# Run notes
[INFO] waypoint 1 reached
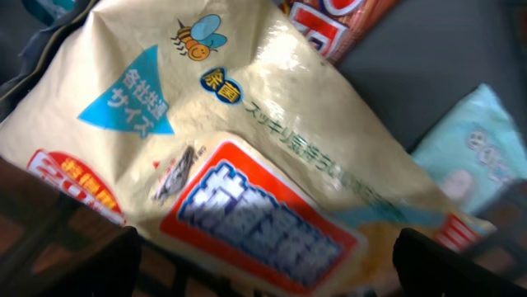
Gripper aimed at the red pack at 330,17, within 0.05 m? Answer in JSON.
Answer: {"estimate": false}
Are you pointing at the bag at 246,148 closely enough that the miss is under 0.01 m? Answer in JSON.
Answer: {"estimate": false}
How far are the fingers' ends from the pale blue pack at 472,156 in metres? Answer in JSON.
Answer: {"estimate_m": 0.173}
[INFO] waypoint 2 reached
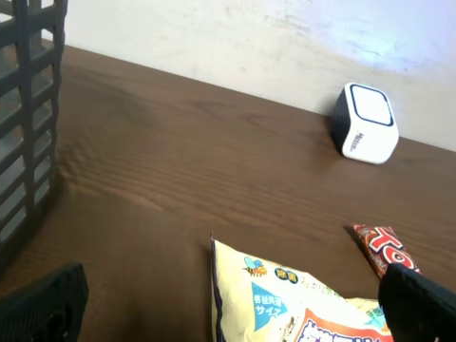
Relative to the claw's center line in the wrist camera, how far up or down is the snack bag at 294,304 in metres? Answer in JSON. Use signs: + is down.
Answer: {"down_m": 0.098}
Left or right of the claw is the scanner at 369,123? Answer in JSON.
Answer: {"estimate": "right"}
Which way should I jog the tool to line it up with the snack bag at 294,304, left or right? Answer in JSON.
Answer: {"estimate": "right"}
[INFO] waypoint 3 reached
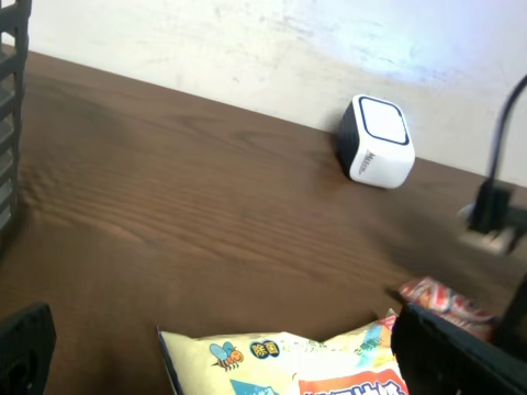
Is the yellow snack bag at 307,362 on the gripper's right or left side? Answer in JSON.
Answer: {"estimate": "right"}
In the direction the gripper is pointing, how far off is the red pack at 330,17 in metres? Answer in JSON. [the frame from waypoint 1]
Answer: {"estimate_m": 0.079}
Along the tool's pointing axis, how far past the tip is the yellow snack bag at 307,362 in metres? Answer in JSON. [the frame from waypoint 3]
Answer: {"estimate_m": 0.077}
